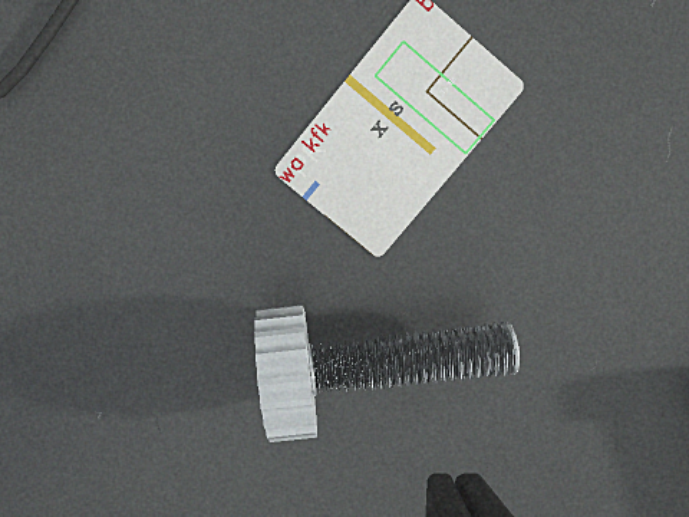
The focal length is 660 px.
Range to the bolt at pixel column 363, row 364? [millimetres]
Answer: 233 millimeters
In this picture, how far from the camera is the card at pixel column 399, row 125? [millimetres]
Answer: 252 millimeters
Q: distance between the card at pixel column 399, row 125 and the bolt at pixel column 363, row 364? [millimetres]
Answer: 91 millimeters
Range to pixel column 223, row 346? [millimetres]
Answer: 262 millimeters
How distant is pixel column 391, row 356 from pixel column 223, row 346? [millimetres]
Answer: 70 millimeters
